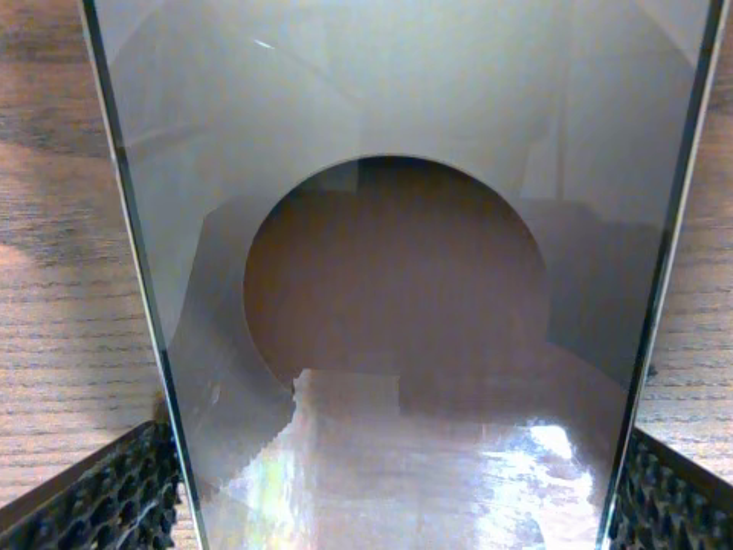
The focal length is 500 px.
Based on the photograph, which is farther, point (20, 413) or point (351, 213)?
point (20, 413)

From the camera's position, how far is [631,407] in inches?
3.35

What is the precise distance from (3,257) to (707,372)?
12.1 cm

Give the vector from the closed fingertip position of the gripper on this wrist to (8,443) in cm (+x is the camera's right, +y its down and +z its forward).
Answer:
(-7.6, -0.1, 0.7)

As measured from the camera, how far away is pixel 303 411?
0.088m

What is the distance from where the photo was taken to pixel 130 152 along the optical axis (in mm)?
74

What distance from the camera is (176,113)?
71 mm

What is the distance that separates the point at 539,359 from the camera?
81 mm

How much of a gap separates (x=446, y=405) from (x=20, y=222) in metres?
0.076

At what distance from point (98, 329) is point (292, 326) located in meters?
0.035

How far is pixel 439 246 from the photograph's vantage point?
75 millimetres

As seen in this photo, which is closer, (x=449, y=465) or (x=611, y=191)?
(x=611, y=191)

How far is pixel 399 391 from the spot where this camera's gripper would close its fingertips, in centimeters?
1.7

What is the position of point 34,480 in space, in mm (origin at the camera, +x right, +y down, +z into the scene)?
(-67, 42, 105)

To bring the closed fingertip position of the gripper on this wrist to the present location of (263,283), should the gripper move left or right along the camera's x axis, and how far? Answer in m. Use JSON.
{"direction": "left", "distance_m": 0.023}

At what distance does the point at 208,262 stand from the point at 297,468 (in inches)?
1.65

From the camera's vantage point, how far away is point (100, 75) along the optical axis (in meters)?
0.072

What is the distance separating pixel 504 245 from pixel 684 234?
0.029 metres

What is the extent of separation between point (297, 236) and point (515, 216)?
3.3cm

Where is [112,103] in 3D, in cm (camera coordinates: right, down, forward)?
(-3.6, -2.4, 7.3)

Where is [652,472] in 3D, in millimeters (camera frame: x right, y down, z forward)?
(44, 31, 73)

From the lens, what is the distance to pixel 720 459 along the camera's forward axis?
0.089 m

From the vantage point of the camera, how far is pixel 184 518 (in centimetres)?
10.5
